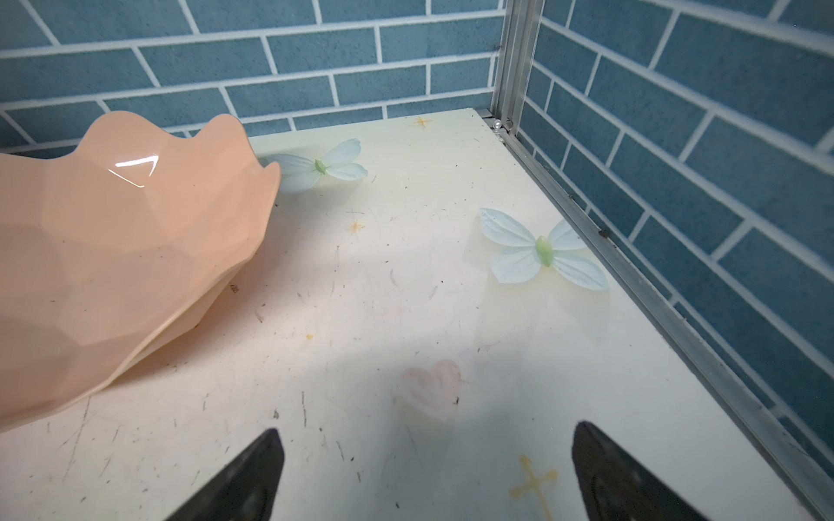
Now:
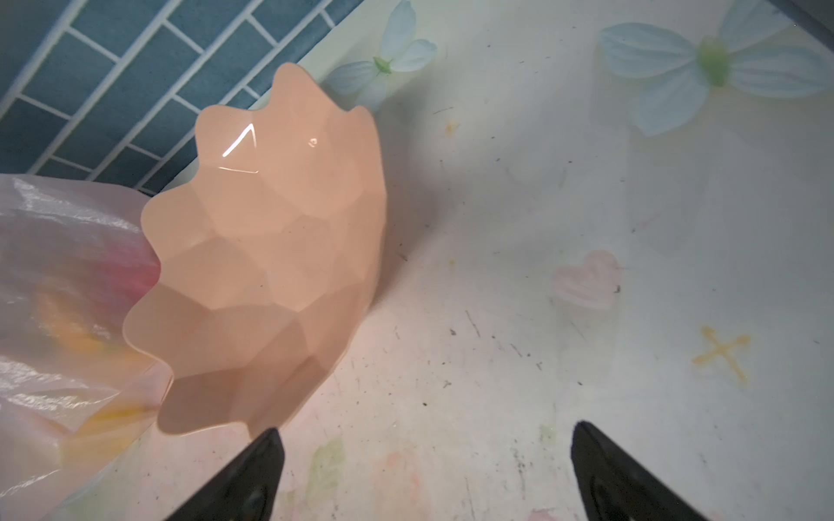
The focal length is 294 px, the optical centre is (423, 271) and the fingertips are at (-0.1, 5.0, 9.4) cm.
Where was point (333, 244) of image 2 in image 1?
[184, 283]
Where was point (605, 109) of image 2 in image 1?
[475, 255]
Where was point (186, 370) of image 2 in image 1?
out of view
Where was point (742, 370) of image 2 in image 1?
[549, 510]
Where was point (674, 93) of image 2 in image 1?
[519, 261]
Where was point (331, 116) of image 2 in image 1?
[248, 168]
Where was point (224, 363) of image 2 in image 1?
out of view
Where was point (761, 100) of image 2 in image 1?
[570, 283]
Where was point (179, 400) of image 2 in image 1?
out of view
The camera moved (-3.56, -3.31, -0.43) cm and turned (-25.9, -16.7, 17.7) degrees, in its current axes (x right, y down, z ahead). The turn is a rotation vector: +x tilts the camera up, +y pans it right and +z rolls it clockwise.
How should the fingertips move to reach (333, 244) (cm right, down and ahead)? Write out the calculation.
In image 1: (184, 283)
Lens distortion: small
With the camera's turn undone = (184, 283) rotated by (25.9, 16.7, -17.7) degrees = (290, 208)
Shift in x = 290 - 333 = -43 px
Pixels from centre = 290 - 423 = -133 px
Depth = (focal length * move right - pixels from centre * move ahead) / shift = (294 * (-3.56) - (-133) * (-0.43)) / (-43) = (-1046.64 - 57.19) / (-43) = -1103.83 / (-43) = 25.7 cm
Right of the camera ≈ -7.9 cm
Down from the camera ≈ -2.2 cm
From the fingertips = (right, down, depth) - fingertips = (-7.9, -2.2, 25.7) - (-0.1, 5.0, 9.4) = (-7.8, -7.2, 16.3) cm
If I closed now, would that point be between the fingertips? no
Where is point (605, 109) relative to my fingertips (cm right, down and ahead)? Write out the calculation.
In image 1: (475, 255)
Lens distortion: small
With the camera's turn undone = (475, 255) rotated by (25.9, 16.7, -17.7) degrees = (554, 62)
Shift in x = 554 - 605 = -51 px
Pixels from centre = 554 - 423 = 131 px
Depth = (focal length * move right - pixels from centre * move ahead) / shift = (294 * (-3.56) - 131 * (-0.43)) / (-51) = (-1046.64 - (-56.33)) / (-51) = -990.31 / (-51) = 19.4 cm
Right of the camera ≈ 12.0 cm
Down from the camera ≈ -10.1 cm
From the fingertips = (right, down, depth) - fingertips = (12.0, -10.1, 19.4) - (-0.1, 5.0, 9.4) = (12.1, -15.1, 10.0) cm
If I closed now, would that point be between the fingertips? no
